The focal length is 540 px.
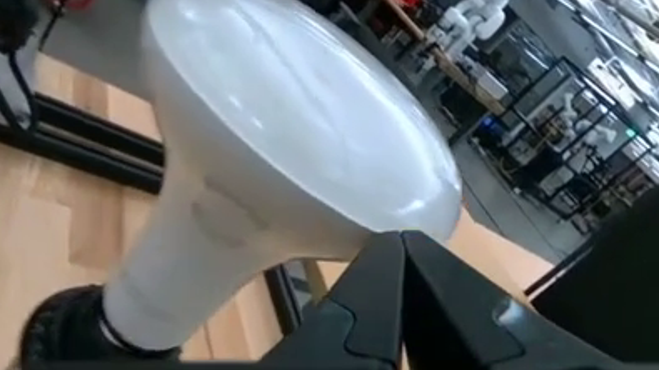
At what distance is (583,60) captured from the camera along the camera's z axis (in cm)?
488.7

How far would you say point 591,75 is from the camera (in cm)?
491.1

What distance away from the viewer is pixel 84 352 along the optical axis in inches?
6.43

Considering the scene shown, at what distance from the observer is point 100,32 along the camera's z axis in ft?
7.875

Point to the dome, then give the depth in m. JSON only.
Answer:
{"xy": [384, 217], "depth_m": 0.119}

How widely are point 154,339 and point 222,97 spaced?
0.291ft

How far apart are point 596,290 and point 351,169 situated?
3.927 feet

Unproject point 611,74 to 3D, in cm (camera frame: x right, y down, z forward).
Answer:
(261.4, -102.8, 483.9)

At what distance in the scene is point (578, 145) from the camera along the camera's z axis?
5045 mm

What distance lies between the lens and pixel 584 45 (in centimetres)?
483.9

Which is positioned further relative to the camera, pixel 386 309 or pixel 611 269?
pixel 611 269

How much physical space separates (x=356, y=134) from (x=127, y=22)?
2.823 meters

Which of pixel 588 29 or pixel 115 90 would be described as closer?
pixel 115 90

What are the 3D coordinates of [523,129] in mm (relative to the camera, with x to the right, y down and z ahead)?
(1883, -545, 5153)

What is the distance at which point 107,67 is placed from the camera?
2240 millimetres

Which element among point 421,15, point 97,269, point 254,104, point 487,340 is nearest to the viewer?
point 487,340

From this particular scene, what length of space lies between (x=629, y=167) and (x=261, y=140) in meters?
5.552

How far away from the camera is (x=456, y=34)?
3225mm
